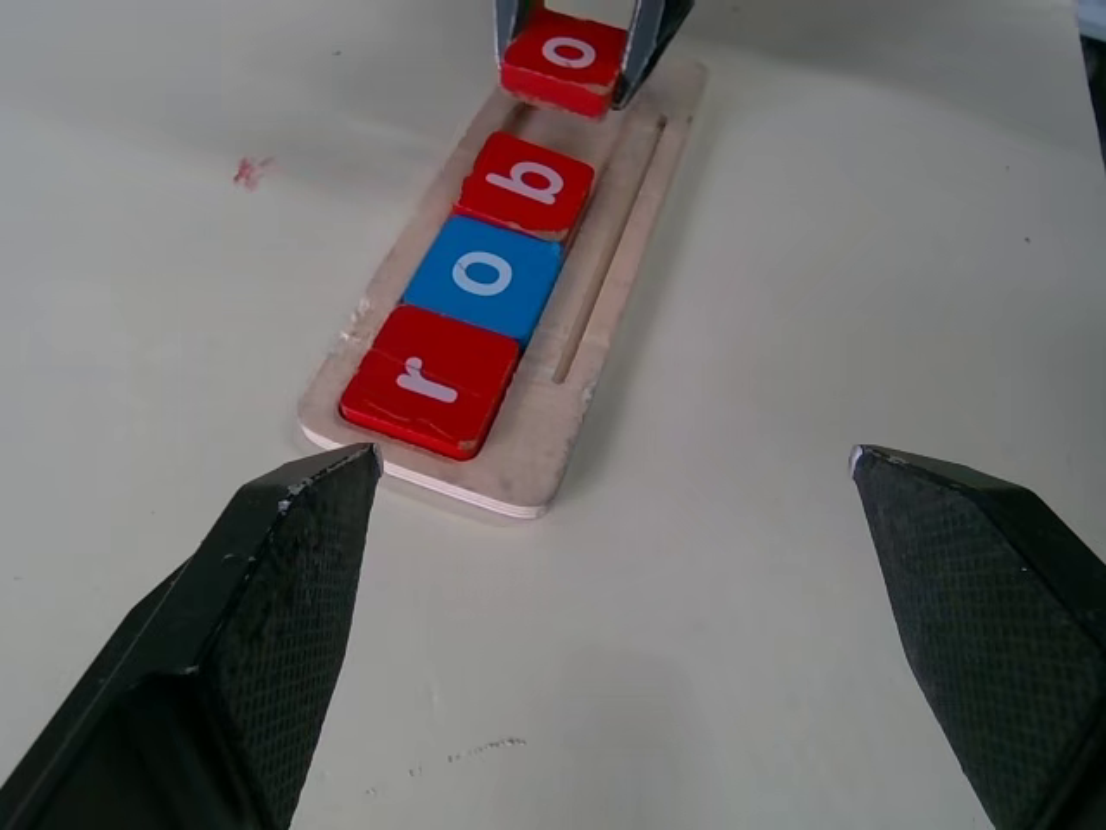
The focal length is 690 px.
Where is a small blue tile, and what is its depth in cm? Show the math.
Location: (486, 275)
Opposite edges: (428, 253), (548, 296)
Size in pixels = sqrt((548 - 428)**2 + (296 - 253)**2) = 127 px
Real size ~ 3.1 cm
Distance = focal length * real size / size in pixels = 690 * 3.1 / 127 = 16.8 cm
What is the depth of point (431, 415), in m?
0.143
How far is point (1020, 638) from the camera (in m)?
0.067
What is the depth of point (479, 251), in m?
0.166
